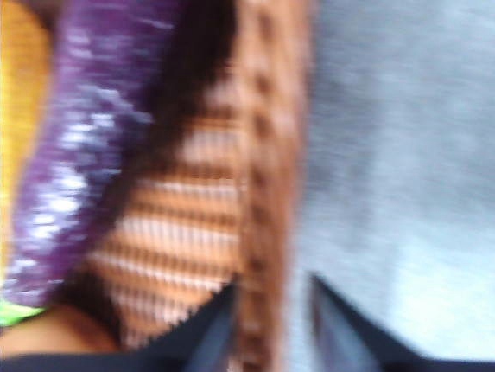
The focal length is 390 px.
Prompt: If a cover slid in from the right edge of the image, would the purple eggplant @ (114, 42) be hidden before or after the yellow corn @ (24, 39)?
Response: Before

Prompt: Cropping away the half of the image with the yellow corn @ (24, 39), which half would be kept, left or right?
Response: Right

